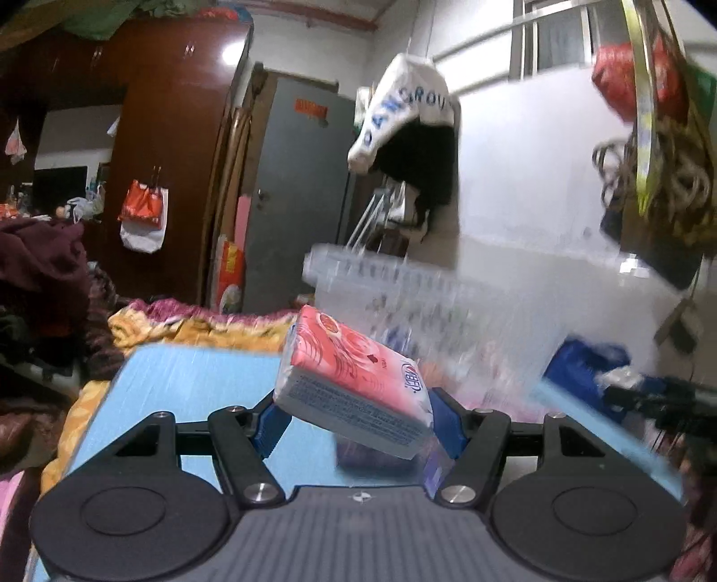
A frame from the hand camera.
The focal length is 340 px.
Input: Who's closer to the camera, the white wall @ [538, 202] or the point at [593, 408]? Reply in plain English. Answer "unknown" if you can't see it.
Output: Should be the point at [593, 408].
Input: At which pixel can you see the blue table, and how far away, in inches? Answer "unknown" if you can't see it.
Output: [193, 385], 10.8in
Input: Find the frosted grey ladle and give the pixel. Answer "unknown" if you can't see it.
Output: unknown
